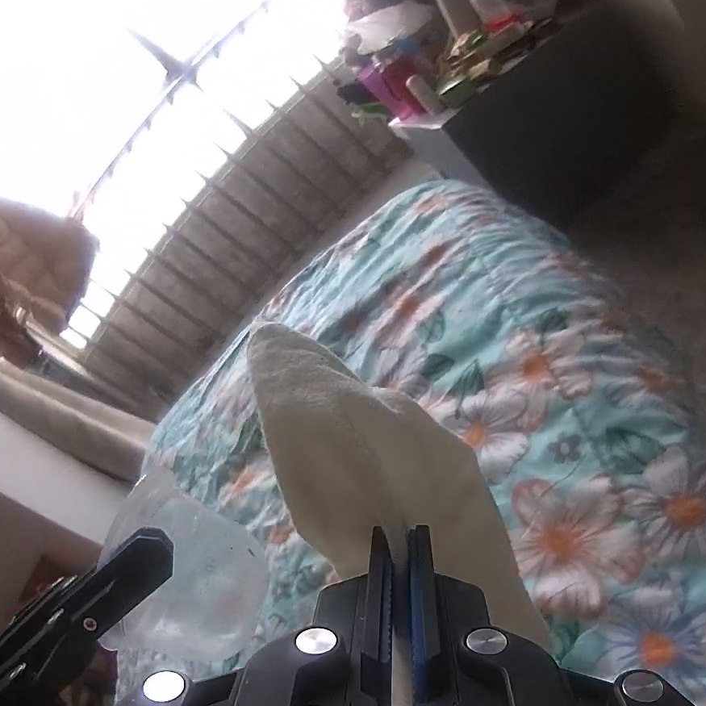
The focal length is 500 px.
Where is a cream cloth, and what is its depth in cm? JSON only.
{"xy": [360, 458], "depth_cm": 12.3}
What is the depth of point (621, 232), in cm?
101.5
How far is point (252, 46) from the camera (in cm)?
173.4
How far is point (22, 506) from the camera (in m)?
1.023
